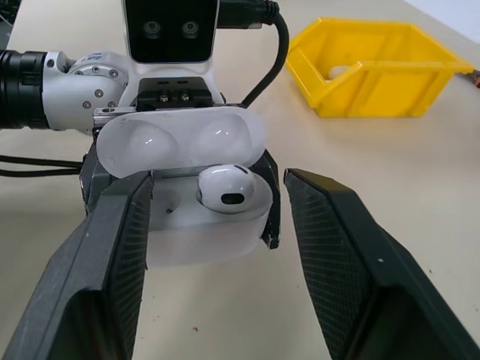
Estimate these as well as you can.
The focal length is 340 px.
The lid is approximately 0.8 in in width.
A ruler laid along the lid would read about 2.1 in.
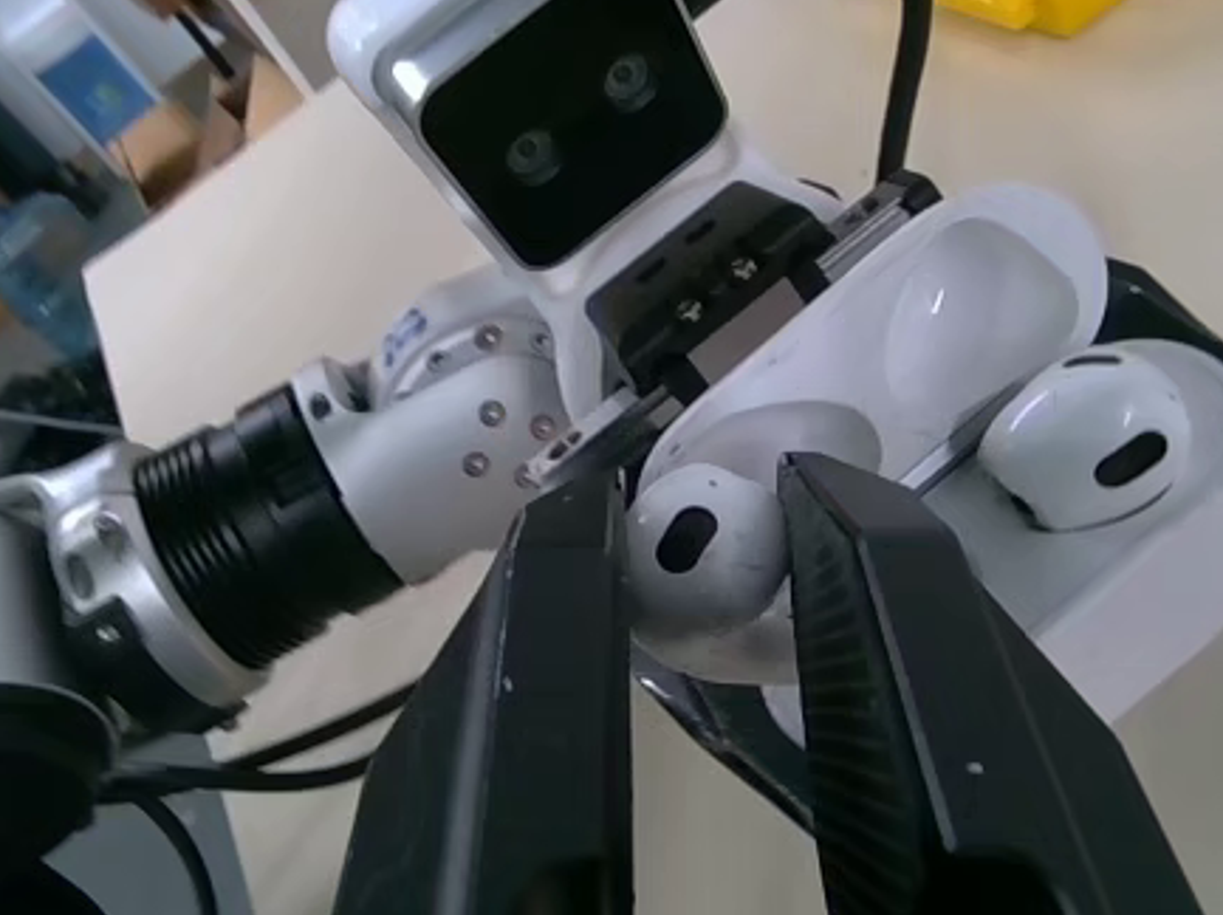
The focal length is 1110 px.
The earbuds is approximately 0.8 in in width.
